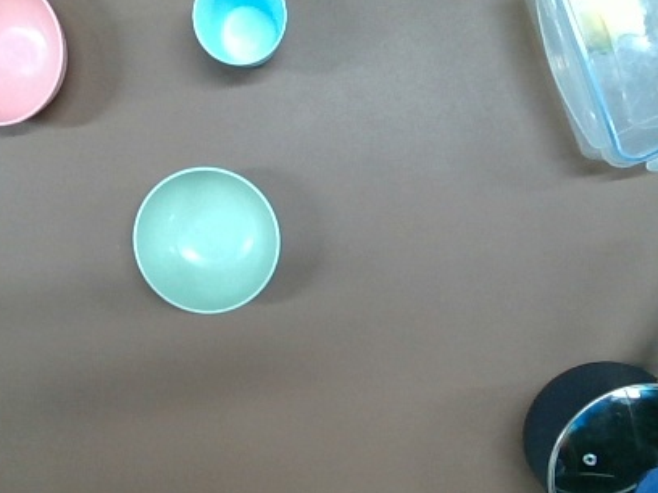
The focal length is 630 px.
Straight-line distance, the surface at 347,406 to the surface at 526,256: 9.2in.
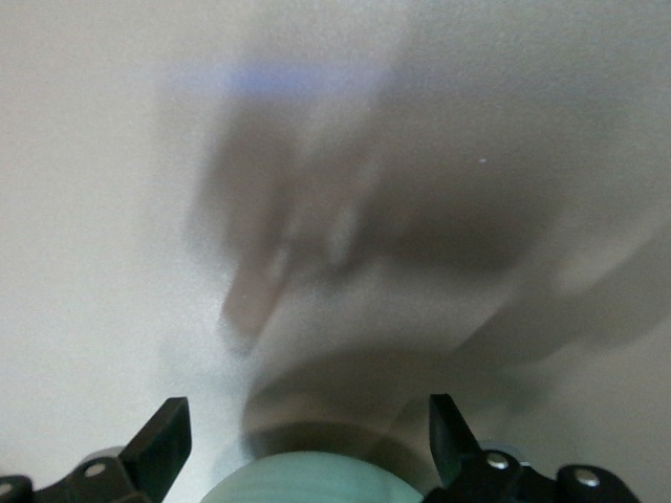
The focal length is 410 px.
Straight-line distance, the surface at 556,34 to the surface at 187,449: 6.7in.
